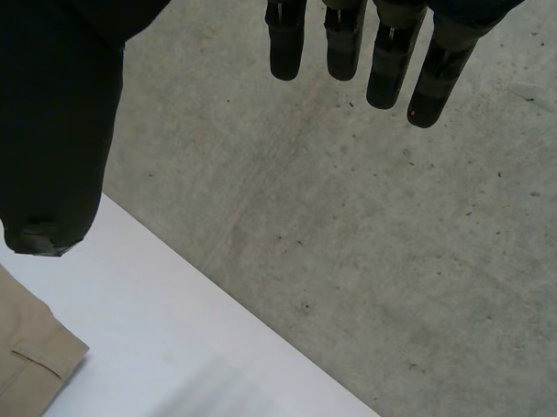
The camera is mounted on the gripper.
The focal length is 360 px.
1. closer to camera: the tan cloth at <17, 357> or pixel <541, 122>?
The tan cloth at <17, 357>
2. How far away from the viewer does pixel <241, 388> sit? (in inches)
18.9 inches
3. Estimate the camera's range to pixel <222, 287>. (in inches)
28.2 inches
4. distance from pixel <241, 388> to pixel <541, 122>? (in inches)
23.2 inches
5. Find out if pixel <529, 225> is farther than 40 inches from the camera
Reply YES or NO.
NO
